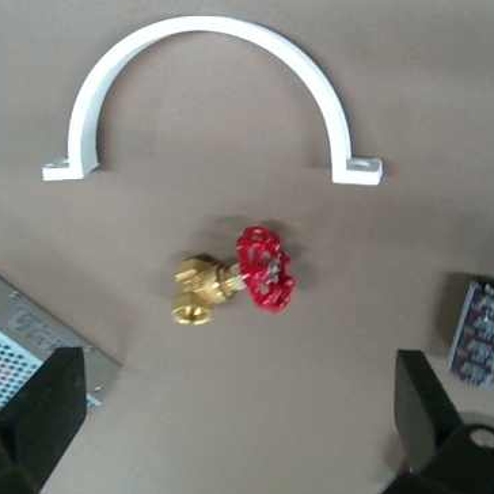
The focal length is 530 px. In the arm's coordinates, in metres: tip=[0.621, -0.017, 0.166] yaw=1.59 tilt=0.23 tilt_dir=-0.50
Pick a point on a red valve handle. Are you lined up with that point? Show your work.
Red valve handle: pixel (263, 262)
Where the gripper would land: (288, 201)
Offset right in the picture ≈ -0.010 m
Offset up in the picture ≈ -0.026 m
Picture right, in the arm's axes = (cos(yaw), sin(yaw)) = (cos(1.59), sin(1.59)) = (-0.019, 1.000)
Picture up, in the arm's axes = (-sin(yaw), cos(yaw)) = (-1.000, -0.019)
Move = offset right × picture right + offset up × picture up = -0.010 × (-0.019, 1.000) + (-0.026) × (-1.000, -0.019) = (0.026, -0.010) m
New position = tip + move = (0.621, -0.017) + (0.026, -0.010) = (0.647, -0.027) m
Length of the move = √(0.026² + (-0.010)²) = 0.028 m
Lined up (within 0.02 m)? 0.028 ≥ 0.02, so no
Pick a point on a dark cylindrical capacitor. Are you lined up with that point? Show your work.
Dark cylindrical capacitor: pixel (493, 301)
Where the gripper would land: (288, 201)
Offset right in the picture ≈ 0.121 m
Offset up in the picture ≈ -0.049 m
Picture right, in the arm's axes = (cos(yaw), sin(yaw)) = (cos(1.59), sin(1.59)) = (-0.019, 1.000)
Picture up, in the arm's axes = (-sin(yaw), cos(yaw)) = (-1.000, -0.019)
Move = offset right × picture right + offset up × picture up = 0.121 × (-0.019, 1.000) + (-0.049) × (-1.000, -0.019) = (0.047, 0.122) m
New position = tip + move = (0.621, -0.017) + (0.047, 0.122) = (0.668, 0.105) m
Length of the move = √(0.047² + 0.122²) = 0.131 m
Lined up (within 0.02 m)? 0.131 ≥ 0.02, so no
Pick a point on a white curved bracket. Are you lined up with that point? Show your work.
White curved bracket: pixel (352, 170)
Where the gripper would land: (288, 201)
Offset right in the picture ≈ 0.039 m
Offset up in the picture ≈ 0.027 m
Picture right, in the arm's axes = (cos(yaw), sin(yaw)) = (cos(1.59), sin(1.59)) = (-0.019, 1.000)
Picture up, in the arm's axes = (-sin(yaw), cos(yaw)) = (-1.000, -0.019)
Move = offset right × picture right + offset up × picture up = 0.039 × (-0.019, 1.000) + 0.027 × (-1.000, -0.019) = (-0.028, 0.038) m
New position = tip + move = (0.621, -0.017) + (-0.028, 0.038) = (0.593, 0.021) m
Length of the move = √((-0.028)² + 0.038²) = 0.047 m
Lined up (within 0.02 m)? 0.047 ≥ 0.02, so no
